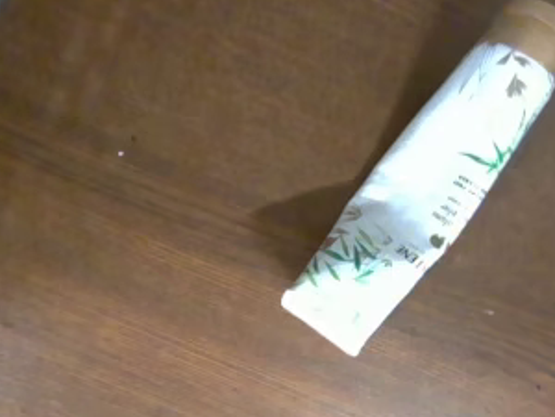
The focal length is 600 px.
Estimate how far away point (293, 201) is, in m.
0.360
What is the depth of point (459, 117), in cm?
32.0
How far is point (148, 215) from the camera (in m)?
0.359
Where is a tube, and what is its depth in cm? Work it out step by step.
Position in the image: (419, 197)
Edge pixels: (398, 140), (480, 203)
Size in the image = sqrt((480 - 398)^2 + (203 - 140)^2) = 103 px
Actual size ≈ 5.8 cm
Distance = focal length * actual size / size in the image = 600 * 5.8 / 103 = 33.8 cm
